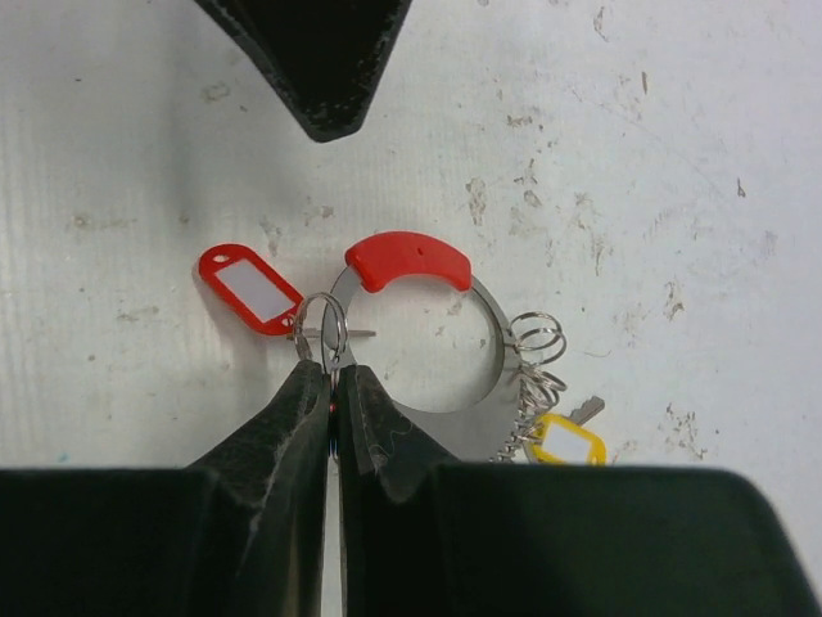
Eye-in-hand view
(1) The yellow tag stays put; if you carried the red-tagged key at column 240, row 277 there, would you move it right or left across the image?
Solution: Right
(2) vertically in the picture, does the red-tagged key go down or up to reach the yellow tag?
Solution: Down
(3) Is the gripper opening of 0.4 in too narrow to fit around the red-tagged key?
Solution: Yes
